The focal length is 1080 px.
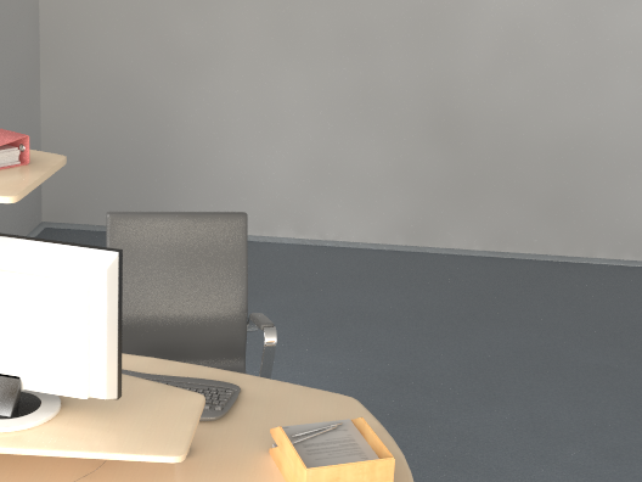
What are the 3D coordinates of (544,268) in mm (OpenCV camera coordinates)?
(1438, 177, 6872)

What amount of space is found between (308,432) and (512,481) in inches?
66.7

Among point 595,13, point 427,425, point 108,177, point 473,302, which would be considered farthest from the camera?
point 108,177

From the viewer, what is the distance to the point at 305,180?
23.0ft

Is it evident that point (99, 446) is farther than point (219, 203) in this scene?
No

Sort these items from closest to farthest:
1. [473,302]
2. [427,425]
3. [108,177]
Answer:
1. [427,425]
2. [473,302]
3. [108,177]

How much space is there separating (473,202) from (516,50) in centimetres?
102

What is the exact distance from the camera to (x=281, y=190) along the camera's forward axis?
7031 mm

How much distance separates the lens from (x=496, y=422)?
4719 mm

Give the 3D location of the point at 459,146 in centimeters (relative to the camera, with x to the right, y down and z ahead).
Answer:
(89, -61, 688)

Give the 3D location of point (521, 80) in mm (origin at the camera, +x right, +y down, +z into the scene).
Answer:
(1266, -1014, 6737)

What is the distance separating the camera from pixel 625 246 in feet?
23.0

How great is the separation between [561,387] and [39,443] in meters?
3.15

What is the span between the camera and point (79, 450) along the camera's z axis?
2504 mm

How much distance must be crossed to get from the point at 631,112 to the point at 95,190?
3488mm

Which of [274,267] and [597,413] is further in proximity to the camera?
[274,267]

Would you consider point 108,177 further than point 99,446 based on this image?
Yes

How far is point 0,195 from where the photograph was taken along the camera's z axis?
234cm

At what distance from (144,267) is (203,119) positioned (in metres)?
3.24

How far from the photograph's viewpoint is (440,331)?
5.73 meters

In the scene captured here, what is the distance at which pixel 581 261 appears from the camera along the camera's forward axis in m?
7.03

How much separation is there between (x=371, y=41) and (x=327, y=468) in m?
4.53

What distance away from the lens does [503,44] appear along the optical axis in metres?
6.68
